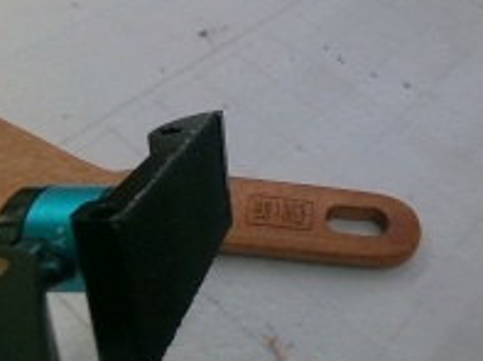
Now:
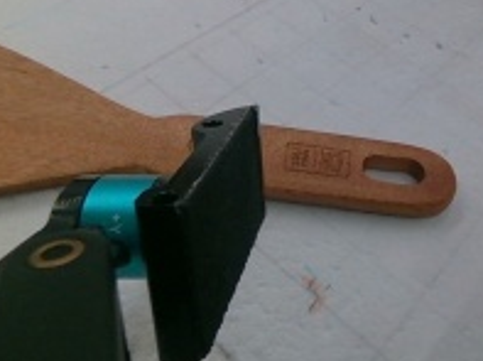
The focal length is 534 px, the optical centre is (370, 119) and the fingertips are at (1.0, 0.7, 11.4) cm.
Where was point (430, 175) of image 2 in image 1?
[394, 224]
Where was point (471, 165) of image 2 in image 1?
[437, 211]
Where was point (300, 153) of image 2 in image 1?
[262, 206]
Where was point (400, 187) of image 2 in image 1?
[363, 239]
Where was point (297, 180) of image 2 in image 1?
[259, 234]
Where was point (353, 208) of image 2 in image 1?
[316, 260]
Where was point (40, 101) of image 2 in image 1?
out of view
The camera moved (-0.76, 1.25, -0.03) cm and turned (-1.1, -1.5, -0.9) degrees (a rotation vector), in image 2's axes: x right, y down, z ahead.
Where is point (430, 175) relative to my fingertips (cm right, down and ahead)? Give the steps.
Same point in image 1: (394, 224)
Lens distortion: small
Without the rotation = (394, 224) rotated by (1.1, 1.5, 0.9) degrees = (406, 214)
Disparity in y = 214 - 175 = 39 px
Pixels from centre = 214 - 119 = 95 px
Depth = (focal length * move down - pixels from centre * move ahead) / disparity = (534 * 1.25 - 95 * (-0.03)) / 39 = (667.5 - (-2.85)) / 39 = 670.35 / 39 = 17.2 cm
Right of the camera = (x - centre x) * depth / focal length = (430 - 370) * 17.2 / 534 = 1.9 cm
Down from the camera = (y - centre y) * depth / focal length = (175 - 119) * 17.2 / 534 = 1.8 cm
From the fingertips = (right, down, depth) - fingertips = (1.9, 1.8, 17.2) - (1.0, 0.7, 11.4) = (0.9, 1.1, 5.8) cm
Between the fingers? no
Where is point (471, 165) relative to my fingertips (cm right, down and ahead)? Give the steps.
Same point in image 1: (437, 211)
Lens distortion: small
Without the rotation = (437, 211) rotated by (1.1, 1.5, 0.9) degrees = (450, 202)
Disparity in y = 202 - 165 = 37 px
Pixels from centre = 202 - 119 = 83 px
Depth = (focal length * move down - pixels from centre * move ahead) / disparity = (534 * 1.25 - 83 * (-0.03)) / 37 = (667.5 - (-2.49)) / 37 = 669.99 / 37 = 18.1 cm
Right of the camera = (x - centre x) * depth / focal length = (471 - 370) * 18.1 / 534 = 3.4 cm
Down from the camera = (y - centre y) * depth / focal length = (165 - 119) * 18.1 / 534 = 1.6 cm
From the fingertips = (right, down, depth) - fingertips = (3.4, 1.6, 18.1) - (1.0, 0.7, 11.4) = (2.4, 0.9, 6.7) cm
Between the fingers? no
